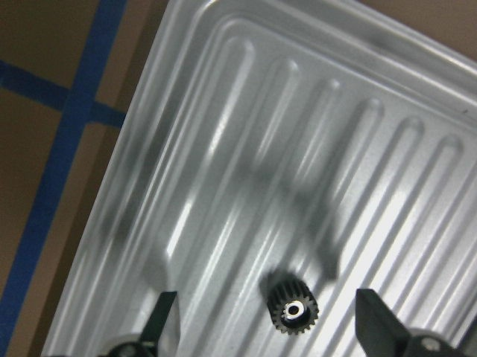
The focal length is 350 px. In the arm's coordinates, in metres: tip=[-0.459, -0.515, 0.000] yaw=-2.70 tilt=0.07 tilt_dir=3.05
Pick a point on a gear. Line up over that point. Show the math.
Gear: pixel (292, 304)
Going straight down, the gripper lands at: (265, 303)
Gap right in the picture ≈ 0.012 m
Gap up in the picture ≈ 0.003 m
Picture right, in the arm's axes = (cos(yaw), sin(yaw)) = (cos(-2.70), sin(-2.70)) = (-0.904, -0.427)
Picture up, in the arm's axes = (-sin(yaw), cos(yaw)) = (0.427, -0.904)
Move = gap right · picture right + gap up · picture up = 0.012 · (-0.904, -0.427) + 0.003 · (0.427, -0.904) = (-0.010, -0.008) m
New position = tip + move = (-0.459, -0.515) + (-0.010, -0.008) = (-0.469, -0.523) m
Distance to move = √((-0.010)² + (-0.008)²) = 0.013 m
Lined up before the move (within 0.02 m)? 0.013 < 0.02, so yes
